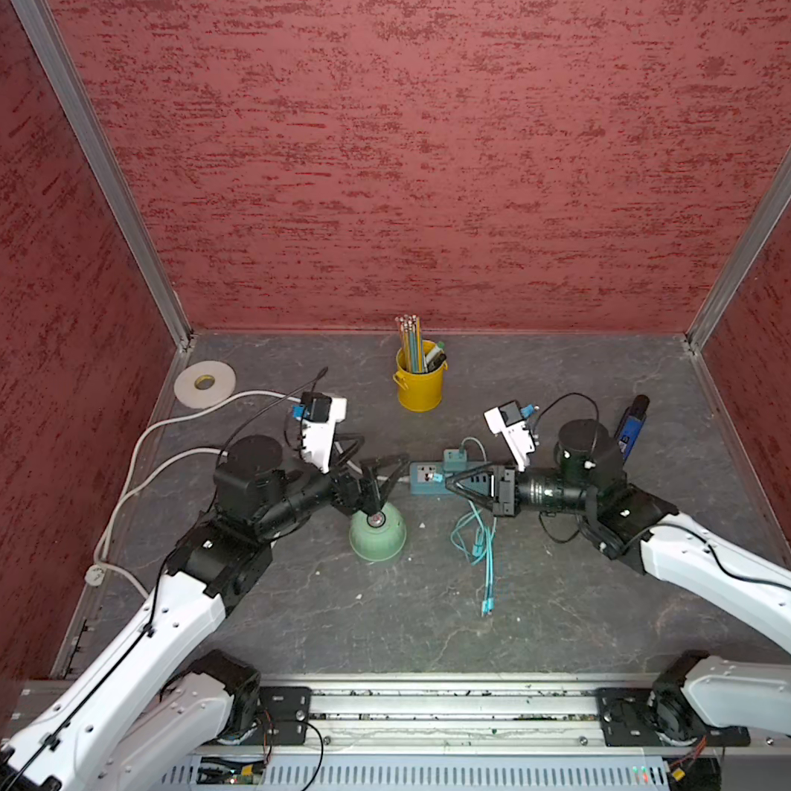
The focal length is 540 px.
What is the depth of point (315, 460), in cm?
64.7
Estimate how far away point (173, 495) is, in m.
0.98
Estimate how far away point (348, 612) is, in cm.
84.9
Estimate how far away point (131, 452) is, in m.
1.05
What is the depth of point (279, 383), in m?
1.15
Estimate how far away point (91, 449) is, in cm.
93.2
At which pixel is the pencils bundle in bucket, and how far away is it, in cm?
(412, 363), 104.2 cm
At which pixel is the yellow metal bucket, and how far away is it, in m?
(420, 392), 1.061 m
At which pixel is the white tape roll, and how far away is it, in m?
(193, 389), 1.120 m
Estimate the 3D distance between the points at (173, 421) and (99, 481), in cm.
16.9
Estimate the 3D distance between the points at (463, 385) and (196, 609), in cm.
74.2
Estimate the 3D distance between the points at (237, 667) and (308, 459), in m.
0.28
